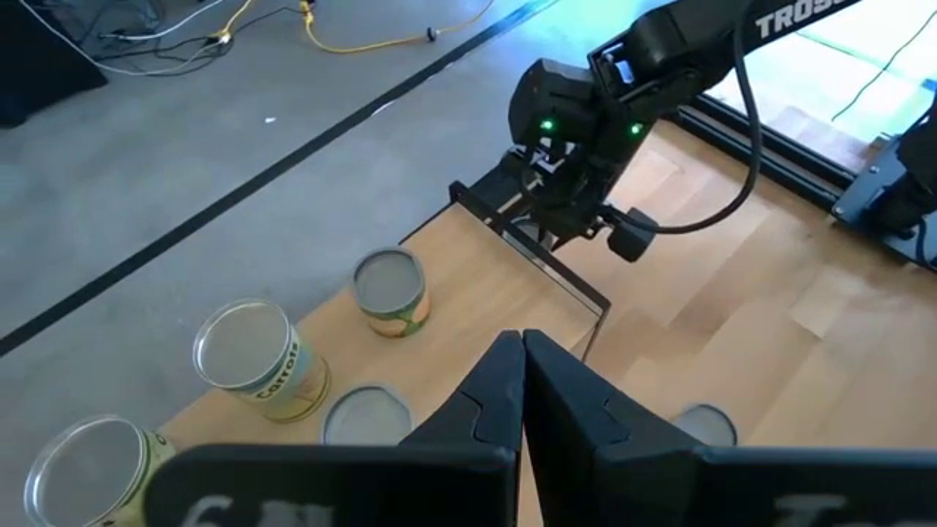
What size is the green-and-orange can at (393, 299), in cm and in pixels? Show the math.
Real span ≈ 8.3 cm
Opposite edges: (377, 249), (406, 335)
Apparent span = √((406 - 377)² + (335 - 249)²) = 91 px
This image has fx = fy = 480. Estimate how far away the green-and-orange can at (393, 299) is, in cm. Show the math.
Depth = focal length · real span / apparent span = 480 · 8.3 / 91 = 43.8 cm
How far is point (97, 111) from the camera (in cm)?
218.0
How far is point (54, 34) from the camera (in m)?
2.043
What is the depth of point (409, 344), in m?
0.438
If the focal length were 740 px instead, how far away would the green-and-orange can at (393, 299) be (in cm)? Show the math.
Depth = focal length · real span / apparent span = 740 · 8.3 / 91 = 67.5 cm
